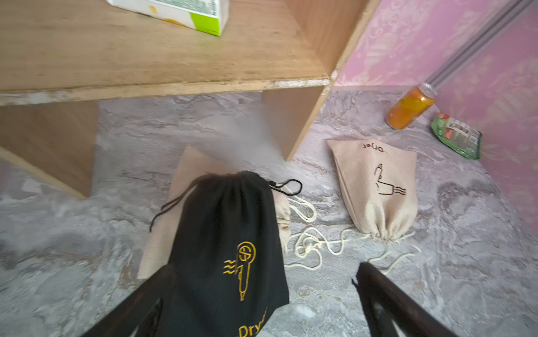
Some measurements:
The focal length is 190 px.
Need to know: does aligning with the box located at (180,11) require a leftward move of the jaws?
Yes

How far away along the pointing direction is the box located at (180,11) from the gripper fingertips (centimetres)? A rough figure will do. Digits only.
21

